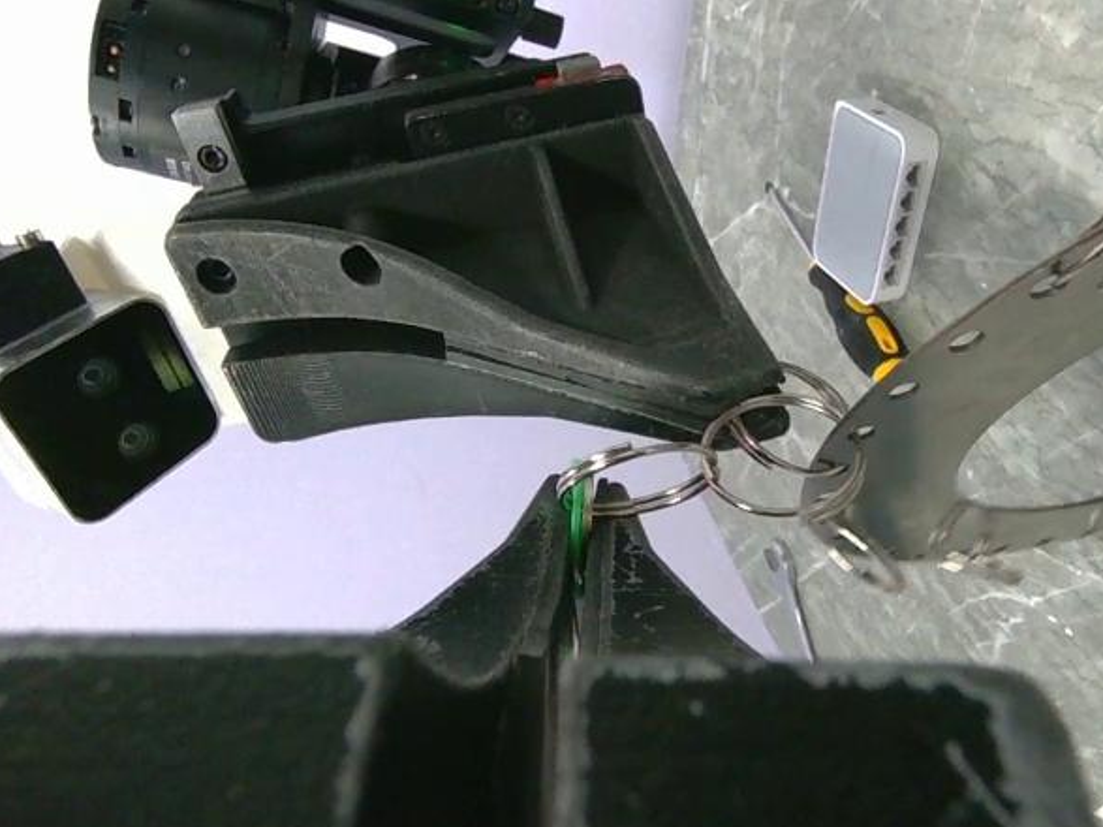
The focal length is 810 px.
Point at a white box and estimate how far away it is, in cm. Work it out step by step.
Pixel: (876, 202)
Edges: (855, 298), (890, 105)
Span in pixels = sqrt((890 - 855)^2 + (298 - 105)^2) = 196 px
True span ≈ 10.9 cm
Distance from the camera = focal length * true span / span in pixels = 810 * 10.9 / 196 = 45.0 cm
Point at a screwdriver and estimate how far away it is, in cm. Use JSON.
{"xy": [861, 327], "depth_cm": 48.8}
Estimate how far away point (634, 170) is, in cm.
16.6
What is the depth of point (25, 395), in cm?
16.7
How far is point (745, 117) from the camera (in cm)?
61.9
